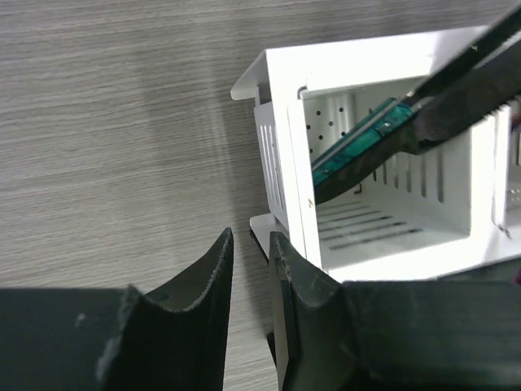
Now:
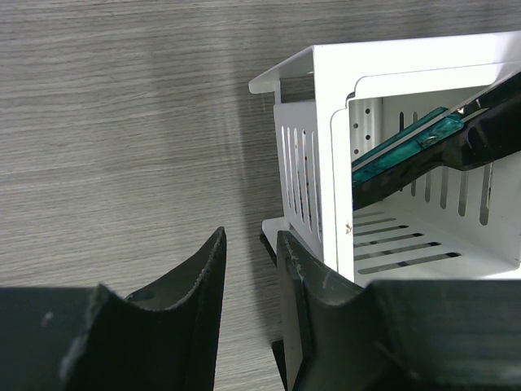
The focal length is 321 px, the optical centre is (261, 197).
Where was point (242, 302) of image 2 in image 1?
[244, 294]
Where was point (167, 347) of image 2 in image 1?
on the gripper
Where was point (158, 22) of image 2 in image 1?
[158, 37]
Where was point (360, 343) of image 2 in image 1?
on the gripper
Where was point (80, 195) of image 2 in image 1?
[91, 195]
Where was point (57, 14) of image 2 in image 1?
[68, 33]
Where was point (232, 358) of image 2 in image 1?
[236, 349]
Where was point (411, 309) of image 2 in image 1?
on the gripper
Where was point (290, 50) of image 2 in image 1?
hidden
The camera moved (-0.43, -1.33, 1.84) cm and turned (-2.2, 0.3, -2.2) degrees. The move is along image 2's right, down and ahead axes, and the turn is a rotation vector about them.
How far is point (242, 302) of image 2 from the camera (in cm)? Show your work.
Match in image 1: (244, 294)
Lens distortion: small
Without the rotation = (244, 294) rotated by (2.2, -0.3, 2.2) degrees = (239, 280)
Parallax in y = 280 - 302 = -22 px
Pixels from centre = 280 - 197 = 83 px
Depth = (focal length × move down - pixels from centre × move ahead) / parallax = (321 × (-1.33) - 83 × 1.84) / (-22) = (-426.93 - 152.72) / (-22) = -579.65 / (-22) = 26.3 cm
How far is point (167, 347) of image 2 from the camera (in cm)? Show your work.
Match in image 1: it moves with the camera, so can't triangulate
Depth by eye ≈ 5.2 cm
